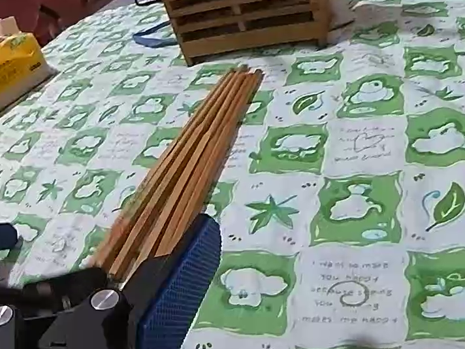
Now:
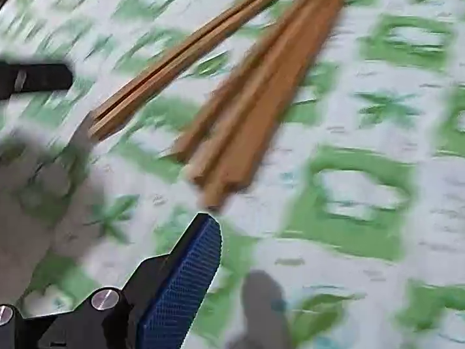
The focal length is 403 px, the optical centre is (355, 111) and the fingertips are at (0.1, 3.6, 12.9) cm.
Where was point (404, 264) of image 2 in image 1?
[291, 336]
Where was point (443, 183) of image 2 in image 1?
[319, 267]
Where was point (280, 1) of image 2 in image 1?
[188, 131]
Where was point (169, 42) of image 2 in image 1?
[102, 181]
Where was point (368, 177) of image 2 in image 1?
[259, 271]
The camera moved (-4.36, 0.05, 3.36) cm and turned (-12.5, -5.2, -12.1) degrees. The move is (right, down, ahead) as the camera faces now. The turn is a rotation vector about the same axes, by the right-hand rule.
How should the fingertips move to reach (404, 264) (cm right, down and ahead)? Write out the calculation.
In image 1: (291, 336)
Lens distortion: too large to triangulate
Depth ≈ 12.7 cm
Right of the camera ≈ 1.6 cm
Down from the camera ≈ 5.1 cm
From the fingertips = (right, down, depth) - fingertips = (1.6, 5.1, 12.7) - (0.1, 3.6, 12.9) = (1.5, 1.5, -0.2) cm
If I closed now, would that point be between the fingertips? maybe
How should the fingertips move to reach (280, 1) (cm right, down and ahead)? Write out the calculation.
In image 1: (188, 131)
Lens distortion: too large to triangulate
Depth ≈ 24.3 cm
Right of the camera ≈ -4.7 cm
Down from the camera ≈ -6.9 cm
From the fingertips = (right, down, depth) - fingertips = (-4.7, -6.9, 24.3) - (0.1, 3.6, 12.9) = (-4.8, -10.5, 11.4) cm
If I closed now, would that point be between the fingertips? no
